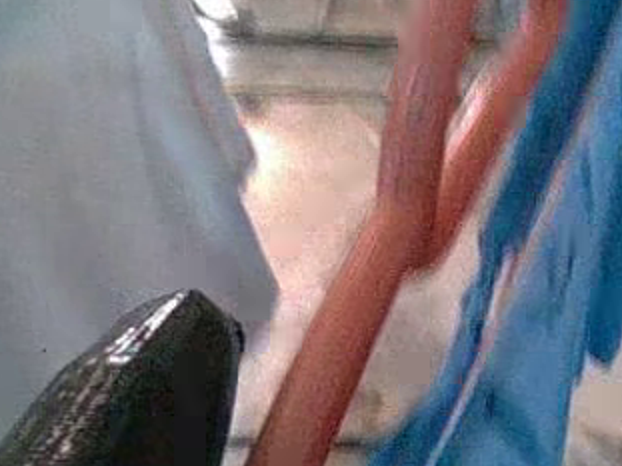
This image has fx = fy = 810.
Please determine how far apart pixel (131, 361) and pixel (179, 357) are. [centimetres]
0.6 centimetres

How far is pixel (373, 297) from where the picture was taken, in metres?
0.097 metres

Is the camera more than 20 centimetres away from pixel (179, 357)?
nope

